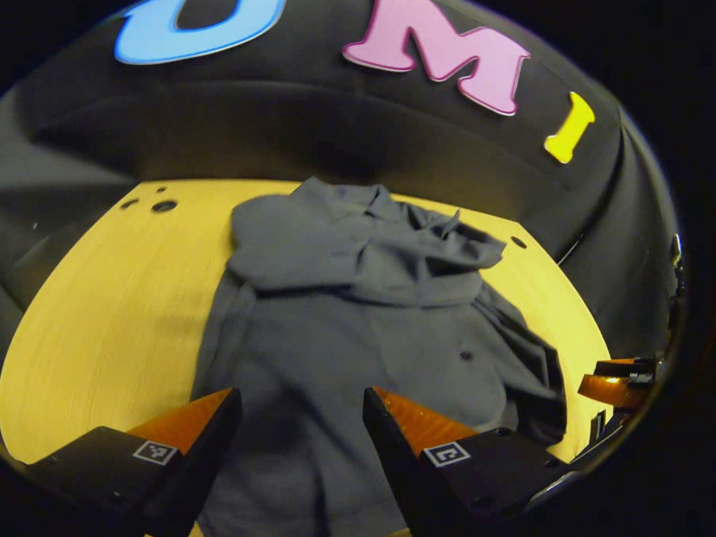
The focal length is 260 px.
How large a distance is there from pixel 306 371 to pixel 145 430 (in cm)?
16.5

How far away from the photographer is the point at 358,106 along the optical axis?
36.4 centimetres

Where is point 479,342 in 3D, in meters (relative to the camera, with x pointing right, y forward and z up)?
(0.152, 0.274, -0.097)

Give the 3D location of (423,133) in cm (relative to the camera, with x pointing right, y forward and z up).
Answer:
(14.2, 42.2, 29.6)

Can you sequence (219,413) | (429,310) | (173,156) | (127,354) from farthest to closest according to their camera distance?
(173,156) > (429,310) > (127,354) > (219,413)

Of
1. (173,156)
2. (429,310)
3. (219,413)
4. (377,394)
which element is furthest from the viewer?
(173,156)

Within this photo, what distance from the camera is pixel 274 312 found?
25.6 cm

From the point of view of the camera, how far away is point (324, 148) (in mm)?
445

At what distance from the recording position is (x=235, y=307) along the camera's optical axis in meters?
0.243

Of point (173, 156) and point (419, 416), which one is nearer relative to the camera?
point (419, 416)

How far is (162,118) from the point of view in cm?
28.2

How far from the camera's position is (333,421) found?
179 millimetres

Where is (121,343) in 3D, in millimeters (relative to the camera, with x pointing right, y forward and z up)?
(-236, 165, -87)

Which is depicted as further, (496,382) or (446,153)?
(446,153)

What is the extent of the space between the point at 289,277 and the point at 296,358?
0.098 m

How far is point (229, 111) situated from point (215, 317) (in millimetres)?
393

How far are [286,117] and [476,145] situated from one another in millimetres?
390

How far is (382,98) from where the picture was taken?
0.351 m

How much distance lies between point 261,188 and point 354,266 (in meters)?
0.318

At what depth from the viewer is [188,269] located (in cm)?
26.9

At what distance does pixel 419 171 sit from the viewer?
20.39 inches

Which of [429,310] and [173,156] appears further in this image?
[173,156]

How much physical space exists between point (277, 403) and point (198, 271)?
0.208m
